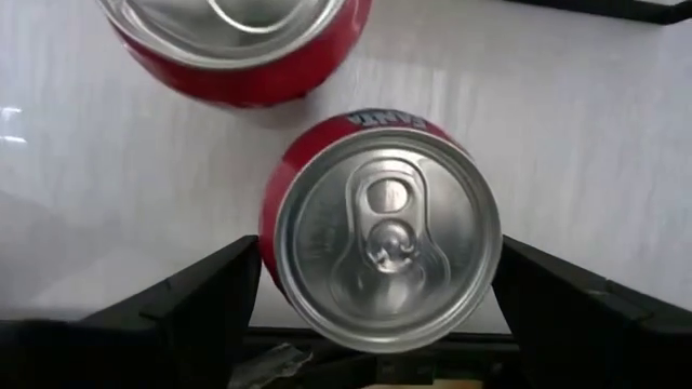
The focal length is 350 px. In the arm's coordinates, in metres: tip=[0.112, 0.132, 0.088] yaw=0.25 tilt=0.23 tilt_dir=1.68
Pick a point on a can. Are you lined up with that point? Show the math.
Can: at (381, 236)
Where the gripper would land: (378, 254)
Error right in the image ≈ -0.003 m
Error up in the image ≈ 0.013 m
Image right, in the arm's axes = (cos(yaw), sin(yaw)) = (cos(0.25), sin(0.25)) = (0.969, 0.247)
Image up, in the arm's axes = (-sin(yaw), cos(yaw)) = (-0.247, 0.969)
Move = error right × image right + error up × image up = -0.003 × (0.969, 0.247) + 0.013 × (-0.247, 0.969) = (-0.006, 0.012) m
Goal = tip + move = (0.112, 0.132) + (-0.006, 0.012) = (0.106, 0.144) m
Distance to move = √((-0.006)² + 0.012²) = 0.013 m
Lined up (within 0.02 m)? 0.013 < 0.02, so yes
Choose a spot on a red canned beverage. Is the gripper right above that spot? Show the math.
Red canned beverage: at (243, 53)
Where the gripper would land: (378, 254)
Error right in the image ≈ -0.032 m
Error up in the image ≈ 0.053 m
Image right, in the arm's axes = (cos(yaw), sin(yaw)) = (cos(0.25), sin(0.25)) = (0.969, 0.247)
Image up, in the arm's axes = (-sin(yaw), cos(yaw)) = (-0.247, 0.969)
Move = error right × image right + error up × image up = -0.032 × (0.969, 0.247) + 0.053 × (-0.247, 0.969) = (-0.044, 0.043) m
Goal = tip + move = (0.112, 0.132) + (-0.044, 0.043) = (0.068, 0.175) m
Distance to move = √((-0.044)² + 0.043²) = 0.062 m
Lined up (within 0.02 m)? 0.062 ≥ 0.02, so no
